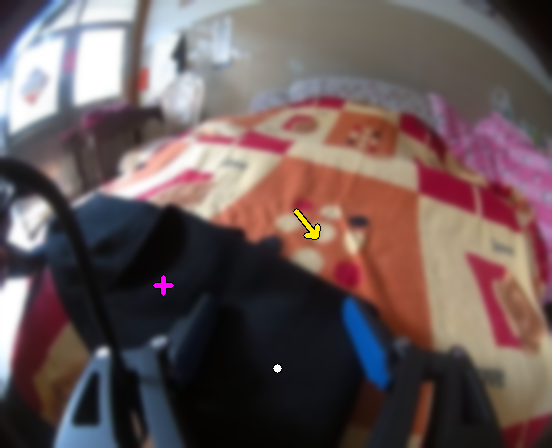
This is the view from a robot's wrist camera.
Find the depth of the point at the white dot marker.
3.7 inches
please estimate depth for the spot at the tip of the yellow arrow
8.8 inches
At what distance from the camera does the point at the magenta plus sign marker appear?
4.8 inches
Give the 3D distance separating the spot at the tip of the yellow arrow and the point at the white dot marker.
6.0 inches
